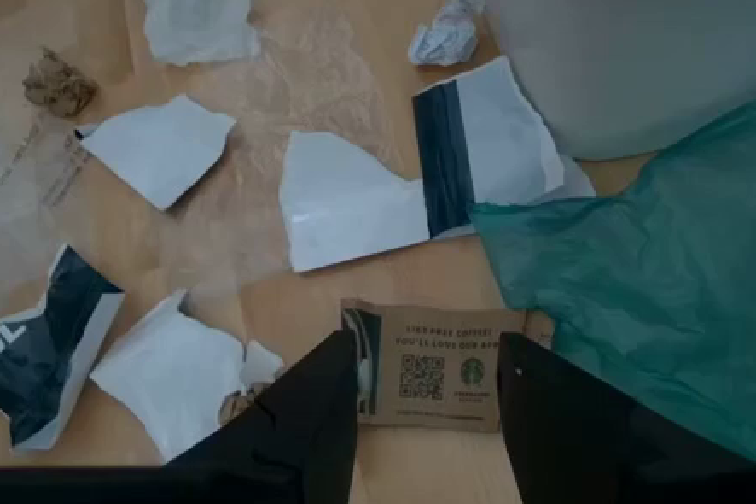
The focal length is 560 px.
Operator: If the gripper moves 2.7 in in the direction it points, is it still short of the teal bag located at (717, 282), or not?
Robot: Yes
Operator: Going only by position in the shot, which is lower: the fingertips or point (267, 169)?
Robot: The fingertips
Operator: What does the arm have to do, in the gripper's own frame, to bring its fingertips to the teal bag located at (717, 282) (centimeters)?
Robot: 14.3 to the right / 4.1 down / 13.4 forward
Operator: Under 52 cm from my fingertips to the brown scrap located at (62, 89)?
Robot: Yes
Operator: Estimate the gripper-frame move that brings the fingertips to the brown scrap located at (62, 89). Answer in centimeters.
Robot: 23.3 to the left / 3.2 up / 31.2 forward
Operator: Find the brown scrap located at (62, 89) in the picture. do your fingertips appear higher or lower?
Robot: Lower
